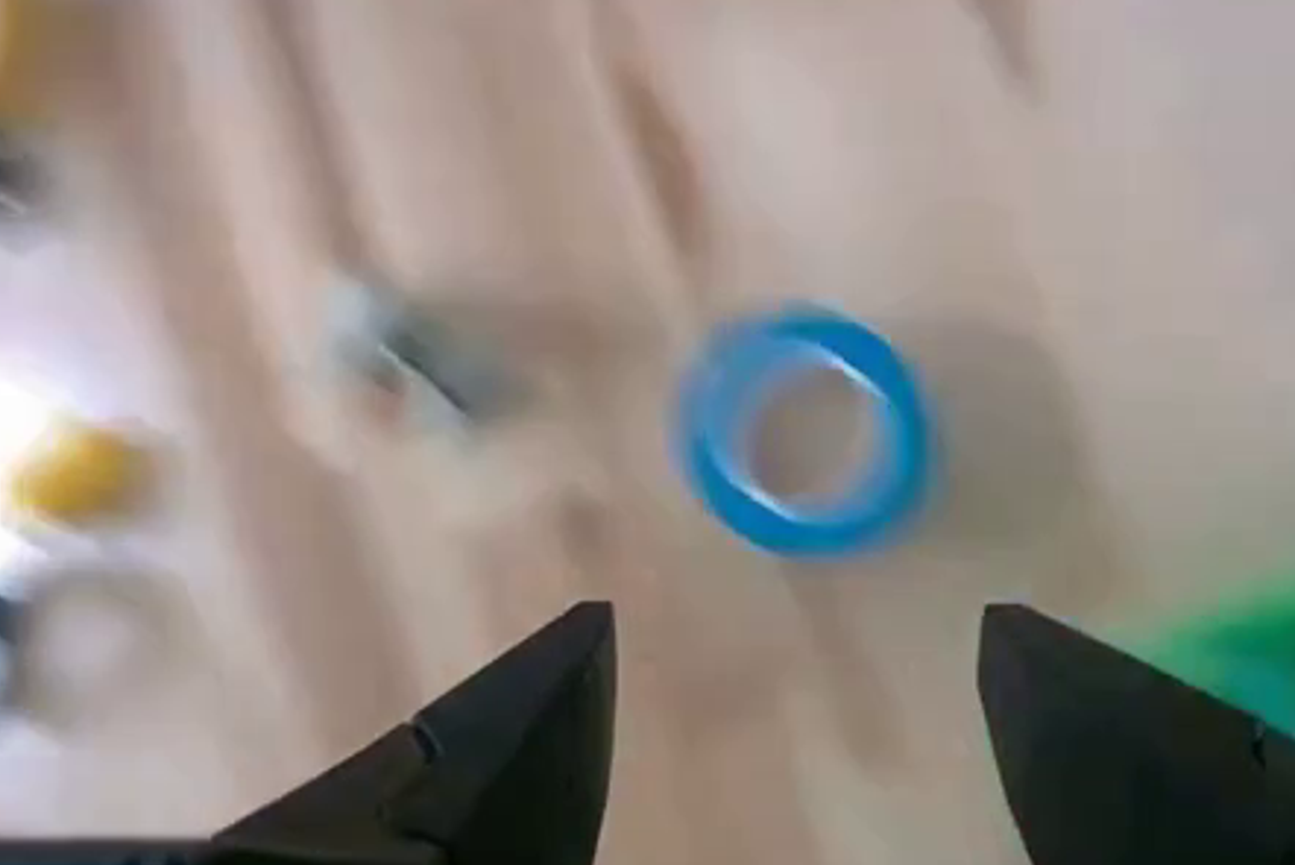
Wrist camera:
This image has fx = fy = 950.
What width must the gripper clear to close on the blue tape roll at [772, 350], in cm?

6.3

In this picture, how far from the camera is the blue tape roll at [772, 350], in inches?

10.0

